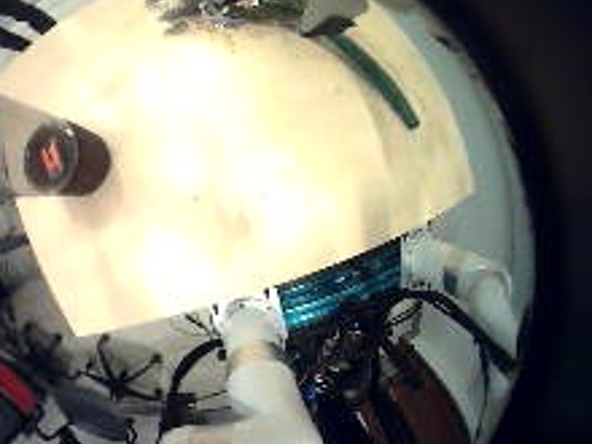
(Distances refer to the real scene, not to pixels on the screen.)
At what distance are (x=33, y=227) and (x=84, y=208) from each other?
14.7cm

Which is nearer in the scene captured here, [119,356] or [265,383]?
[265,383]

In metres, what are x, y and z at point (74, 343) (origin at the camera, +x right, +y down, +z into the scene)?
(-1.413, 0.844, 0.610)

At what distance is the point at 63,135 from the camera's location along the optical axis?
0.392 ft

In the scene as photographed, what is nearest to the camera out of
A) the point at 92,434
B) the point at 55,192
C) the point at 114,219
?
the point at 55,192

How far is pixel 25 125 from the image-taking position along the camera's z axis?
0.063 m

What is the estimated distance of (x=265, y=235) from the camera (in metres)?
0.338

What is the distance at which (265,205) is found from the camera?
0.335 metres

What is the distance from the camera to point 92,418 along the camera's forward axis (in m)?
0.322

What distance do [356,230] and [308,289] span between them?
0.497ft

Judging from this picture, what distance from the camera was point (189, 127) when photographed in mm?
283

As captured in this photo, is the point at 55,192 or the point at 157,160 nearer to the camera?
the point at 55,192

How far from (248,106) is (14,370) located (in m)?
1.803

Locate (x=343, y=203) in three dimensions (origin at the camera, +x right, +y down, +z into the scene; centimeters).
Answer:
(8.3, -3.3, 38.8)

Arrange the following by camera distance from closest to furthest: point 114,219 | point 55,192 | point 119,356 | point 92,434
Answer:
1. point 55,192
2. point 114,219
3. point 92,434
4. point 119,356

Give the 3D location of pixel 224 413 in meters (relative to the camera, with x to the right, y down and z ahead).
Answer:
(-0.354, 1.525, 1.152)

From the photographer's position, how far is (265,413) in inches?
6.18

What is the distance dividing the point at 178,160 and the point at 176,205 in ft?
0.243

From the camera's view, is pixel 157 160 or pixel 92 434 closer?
pixel 157 160

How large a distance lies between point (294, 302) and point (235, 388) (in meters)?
0.243

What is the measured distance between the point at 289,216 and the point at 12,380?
1783 millimetres

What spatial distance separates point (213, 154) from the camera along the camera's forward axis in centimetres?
29.9

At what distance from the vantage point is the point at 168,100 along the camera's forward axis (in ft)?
0.875
